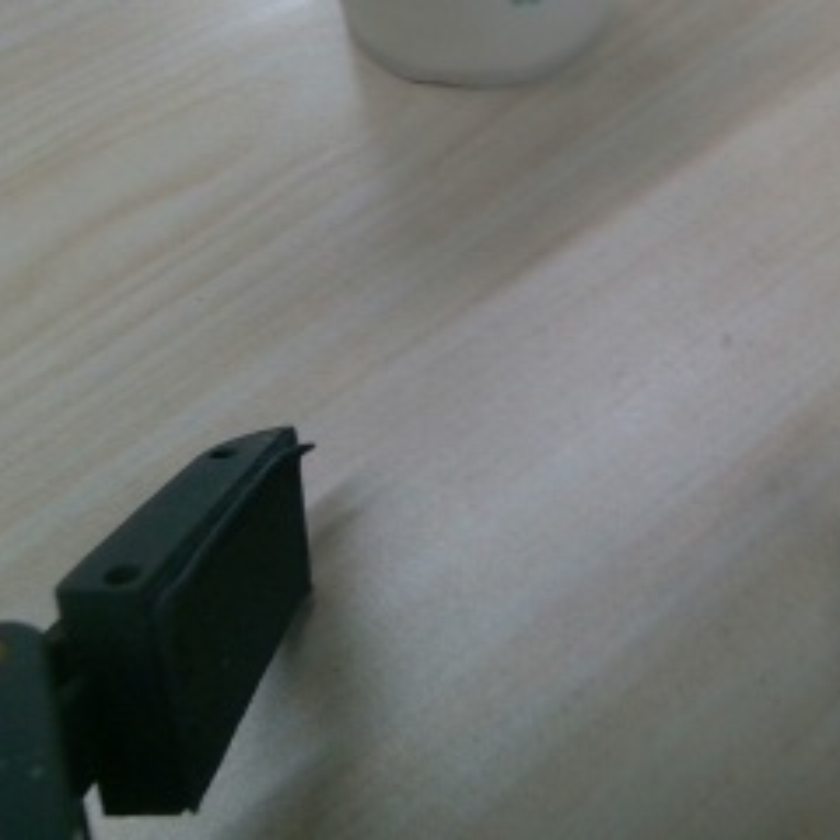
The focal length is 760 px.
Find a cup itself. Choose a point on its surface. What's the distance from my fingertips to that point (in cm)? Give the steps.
Where the fingertips would meet: at (579, 470), depth: about 11.4 cm
Cup itself: at (449, 43), depth: about 14.4 cm
Ahead = object depth - fingertip depth = 14.4 - 11.4 = 3.0 cm
Right of the fingertips: about -2.2 cm
Down from the fingertips: about -7.9 cm
Straight-line distance = sqrt(ahead^2 + right^2 + down^2) = sqrt(3.0^2 + (-2.2)^2 + (-7.9)^2) = 8.7 cm
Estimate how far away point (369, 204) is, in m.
0.129
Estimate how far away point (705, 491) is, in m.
0.109
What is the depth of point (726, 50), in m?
0.143
